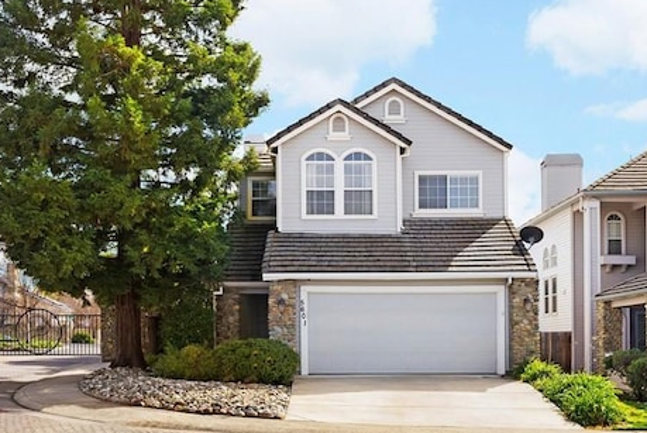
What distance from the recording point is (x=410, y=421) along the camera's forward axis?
18.4 m

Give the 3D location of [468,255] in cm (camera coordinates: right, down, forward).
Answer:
(389, 106, 2537)

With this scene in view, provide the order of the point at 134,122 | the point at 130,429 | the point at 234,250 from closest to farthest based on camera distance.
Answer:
the point at 130,429 → the point at 134,122 → the point at 234,250

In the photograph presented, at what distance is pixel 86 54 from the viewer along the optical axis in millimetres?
22718

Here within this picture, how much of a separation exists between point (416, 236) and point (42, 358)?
17446 millimetres

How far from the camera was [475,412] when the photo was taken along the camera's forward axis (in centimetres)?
1939

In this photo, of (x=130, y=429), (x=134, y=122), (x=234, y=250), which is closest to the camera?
(x=130, y=429)

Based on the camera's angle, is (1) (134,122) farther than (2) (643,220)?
No

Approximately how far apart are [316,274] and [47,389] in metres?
7.13

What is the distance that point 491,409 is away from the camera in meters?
19.7

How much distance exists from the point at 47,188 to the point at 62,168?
5.44 feet

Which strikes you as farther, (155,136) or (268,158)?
(268,158)

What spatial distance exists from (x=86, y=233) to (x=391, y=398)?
26.8ft

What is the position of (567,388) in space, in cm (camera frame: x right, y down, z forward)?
(526, 371, 2035)

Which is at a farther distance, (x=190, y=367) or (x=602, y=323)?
(x=602, y=323)

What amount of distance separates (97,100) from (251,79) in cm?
501

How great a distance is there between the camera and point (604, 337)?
27.1 metres

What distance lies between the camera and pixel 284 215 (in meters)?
26.3

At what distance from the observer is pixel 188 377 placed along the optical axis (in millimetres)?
22218

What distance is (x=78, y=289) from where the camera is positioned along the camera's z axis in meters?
23.9

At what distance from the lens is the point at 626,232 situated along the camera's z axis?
28727 millimetres

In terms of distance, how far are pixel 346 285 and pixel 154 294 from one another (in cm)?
499

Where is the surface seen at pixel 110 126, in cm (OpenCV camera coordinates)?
(-493, -209, 2216)
